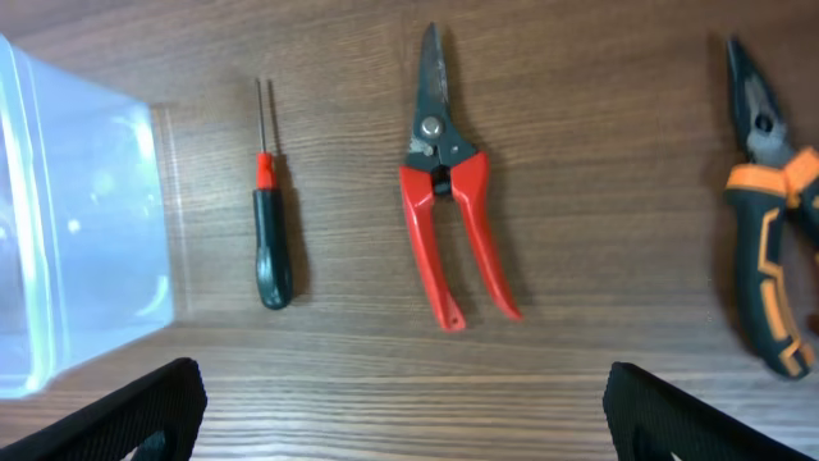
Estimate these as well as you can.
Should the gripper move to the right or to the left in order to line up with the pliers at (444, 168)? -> Right
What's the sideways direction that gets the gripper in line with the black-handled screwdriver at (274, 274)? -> Left
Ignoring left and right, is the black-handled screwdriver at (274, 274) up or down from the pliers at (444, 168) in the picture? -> Down
